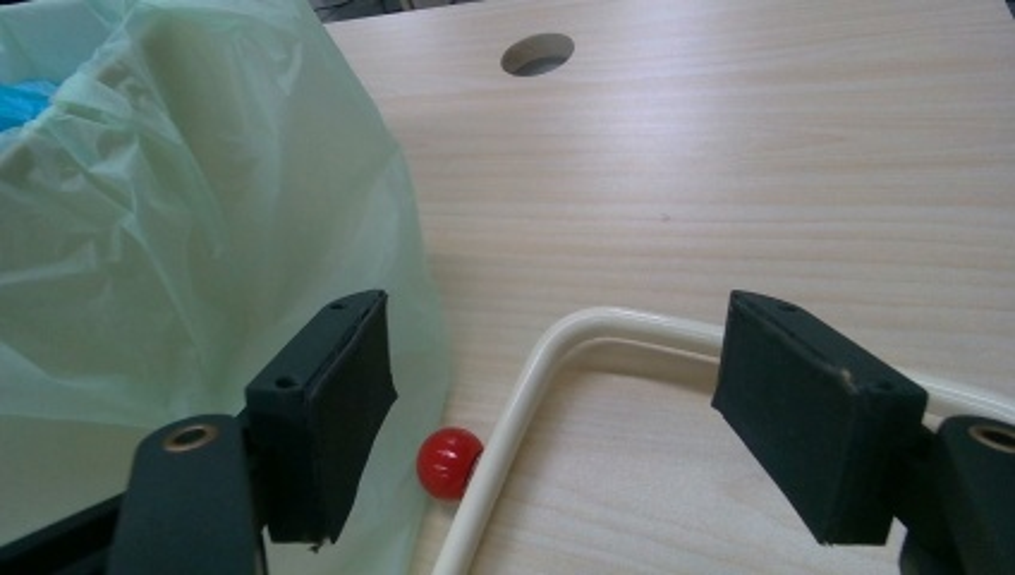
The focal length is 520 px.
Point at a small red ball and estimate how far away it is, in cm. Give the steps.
Position in the image: (448, 461)
Endpoints: (432, 494), (461, 426)
Span in the image = √((461 − 432)² + (494 − 426)²) = 74 px
True span ≈ 2.5 cm
Distance = focal length × true span / span in the image = 520 × 2.5 / 74 = 17.6 cm
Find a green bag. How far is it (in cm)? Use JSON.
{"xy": [180, 240], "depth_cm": 13.8}
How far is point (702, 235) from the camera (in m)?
0.23
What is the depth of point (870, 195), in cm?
22.1
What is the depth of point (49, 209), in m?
0.11
